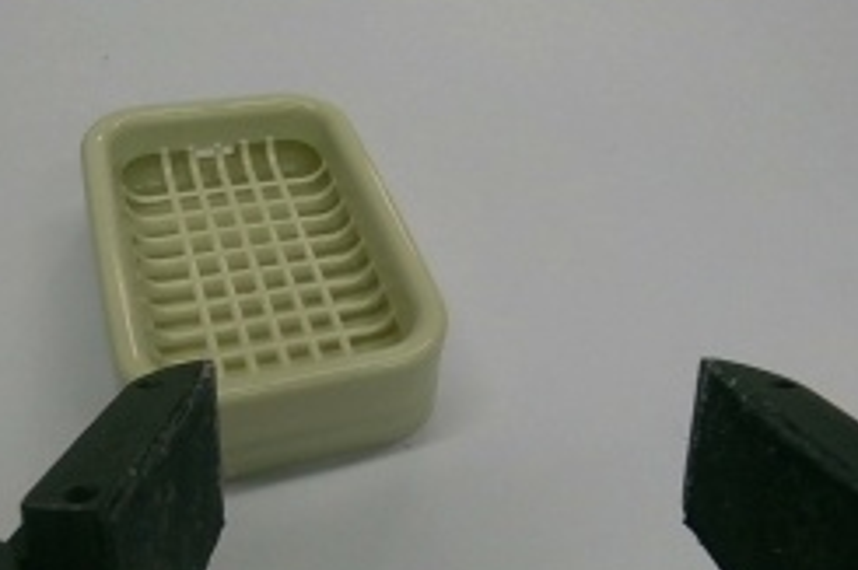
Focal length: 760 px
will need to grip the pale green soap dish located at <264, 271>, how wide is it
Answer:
8.4 centimeters
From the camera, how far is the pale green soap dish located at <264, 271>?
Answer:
22.5 centimeters
